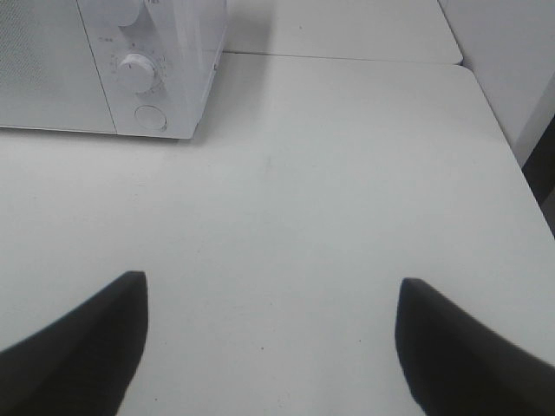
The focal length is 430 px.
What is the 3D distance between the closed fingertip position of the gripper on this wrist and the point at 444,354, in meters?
0.044

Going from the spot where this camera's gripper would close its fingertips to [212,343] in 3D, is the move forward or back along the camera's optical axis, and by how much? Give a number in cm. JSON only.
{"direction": "forward", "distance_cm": 24.5}

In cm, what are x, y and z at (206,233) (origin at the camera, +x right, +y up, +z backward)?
(-7.2, -4.3, -44.4)

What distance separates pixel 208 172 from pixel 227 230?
9.0cm

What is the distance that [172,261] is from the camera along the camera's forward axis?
1.378ft

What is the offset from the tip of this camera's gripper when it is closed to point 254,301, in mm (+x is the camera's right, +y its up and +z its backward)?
(-21, -68, -272)

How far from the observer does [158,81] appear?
18.27 inches

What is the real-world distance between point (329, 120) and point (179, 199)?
22.9cm

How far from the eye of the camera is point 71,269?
1.350ft

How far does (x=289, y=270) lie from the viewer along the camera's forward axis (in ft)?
1.364

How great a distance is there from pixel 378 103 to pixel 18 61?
1.436 ft

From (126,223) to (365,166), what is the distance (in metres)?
0.278

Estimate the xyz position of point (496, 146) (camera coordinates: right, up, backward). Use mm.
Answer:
(277, 58, -552)

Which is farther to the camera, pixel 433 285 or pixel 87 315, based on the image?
pixel 433 285

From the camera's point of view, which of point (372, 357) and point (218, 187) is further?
point (218, 187)

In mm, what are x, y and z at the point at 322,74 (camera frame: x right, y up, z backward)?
(67, 175, -651)

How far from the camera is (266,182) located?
49.5 centimetres

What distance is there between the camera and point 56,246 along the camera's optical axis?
42.9 cm

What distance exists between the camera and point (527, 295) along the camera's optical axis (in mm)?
406

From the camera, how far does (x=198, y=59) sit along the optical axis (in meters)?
0.515

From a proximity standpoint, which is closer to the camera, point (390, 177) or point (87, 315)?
point (87, 315)

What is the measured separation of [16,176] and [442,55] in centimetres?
62.3

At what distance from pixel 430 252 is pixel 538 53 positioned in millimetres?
273

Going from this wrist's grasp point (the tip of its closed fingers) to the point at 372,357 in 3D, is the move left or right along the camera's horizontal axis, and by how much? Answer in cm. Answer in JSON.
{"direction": "right", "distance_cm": 7.8}

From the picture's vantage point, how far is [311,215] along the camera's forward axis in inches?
18.25

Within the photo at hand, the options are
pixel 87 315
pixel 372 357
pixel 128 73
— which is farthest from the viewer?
pixel 128 73

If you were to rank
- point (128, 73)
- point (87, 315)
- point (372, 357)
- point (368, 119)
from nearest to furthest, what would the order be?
point (87, 315) < point (372, 357) < point (128, 73) < point (368, 119)
